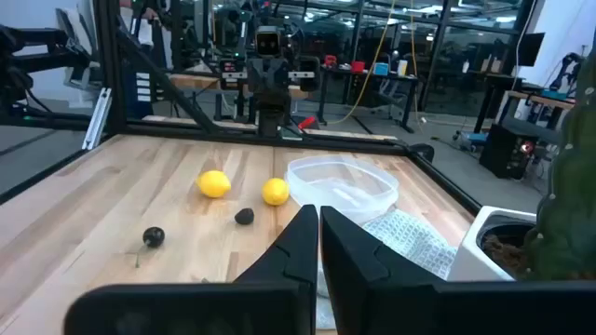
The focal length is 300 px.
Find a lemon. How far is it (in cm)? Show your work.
Location: (276, 187)
Edges: (262, 191), (289, 191)
Apparent size = 289 - 262 = 27 px
Physical size ≈ 4.2 cm
Distance = focal length * physical size / apparent size = 300 * 4.2 / 27 = 46.7 cm
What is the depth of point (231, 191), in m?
0.517
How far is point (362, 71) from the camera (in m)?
4.186
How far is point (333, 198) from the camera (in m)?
0.507
